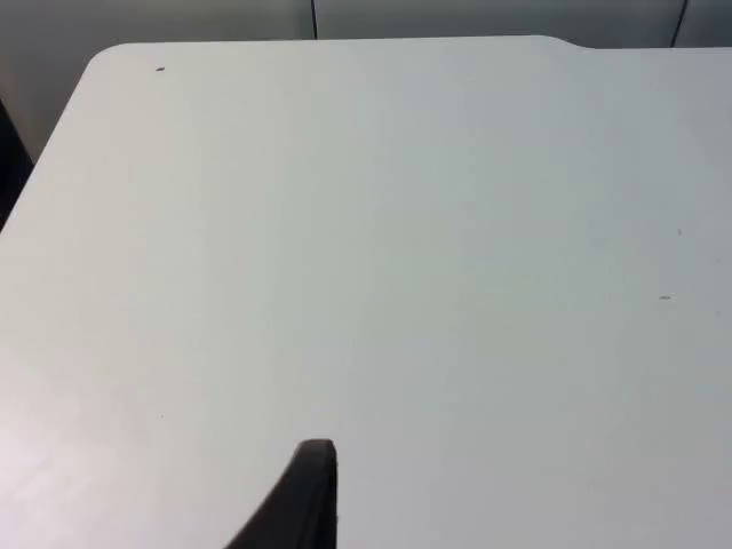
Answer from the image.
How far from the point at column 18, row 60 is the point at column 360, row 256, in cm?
59.2
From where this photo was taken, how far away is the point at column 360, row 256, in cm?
55.2
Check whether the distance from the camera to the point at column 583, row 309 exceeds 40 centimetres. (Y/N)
Y
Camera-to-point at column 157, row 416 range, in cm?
46.1
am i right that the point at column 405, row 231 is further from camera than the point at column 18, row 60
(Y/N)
N
